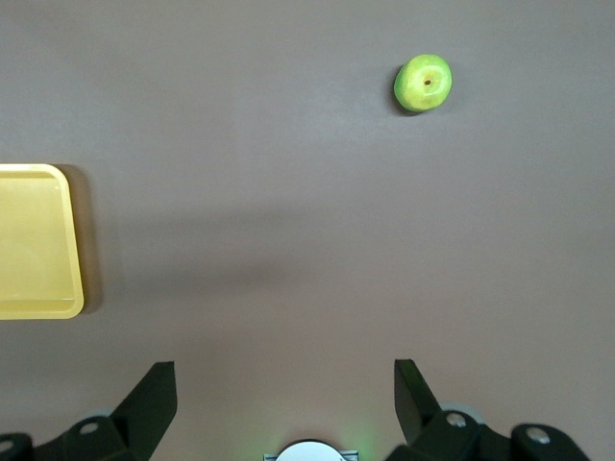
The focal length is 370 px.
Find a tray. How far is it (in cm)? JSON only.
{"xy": [41, 287], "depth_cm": 65.3}
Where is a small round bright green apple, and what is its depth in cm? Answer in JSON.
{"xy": [424, 82], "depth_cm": 53.4}
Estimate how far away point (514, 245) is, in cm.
64.4
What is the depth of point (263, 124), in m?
0.601
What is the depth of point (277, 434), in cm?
72.1
